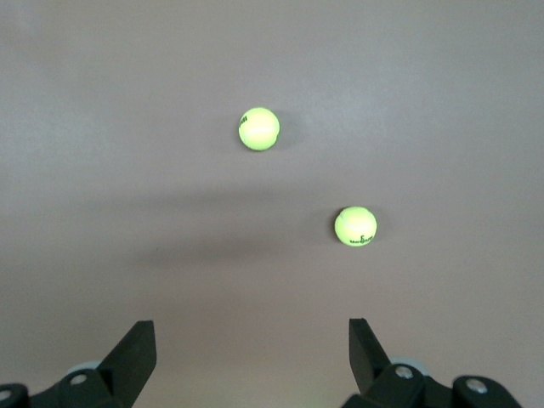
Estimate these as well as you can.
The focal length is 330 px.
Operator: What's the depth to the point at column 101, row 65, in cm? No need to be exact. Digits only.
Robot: 57
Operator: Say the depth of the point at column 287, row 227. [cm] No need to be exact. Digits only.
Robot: 60
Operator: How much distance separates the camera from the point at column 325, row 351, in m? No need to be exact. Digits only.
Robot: 0.64
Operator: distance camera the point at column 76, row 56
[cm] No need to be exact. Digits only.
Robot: 57
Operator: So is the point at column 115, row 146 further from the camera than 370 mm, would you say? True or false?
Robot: True.
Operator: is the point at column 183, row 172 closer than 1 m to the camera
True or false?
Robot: True.
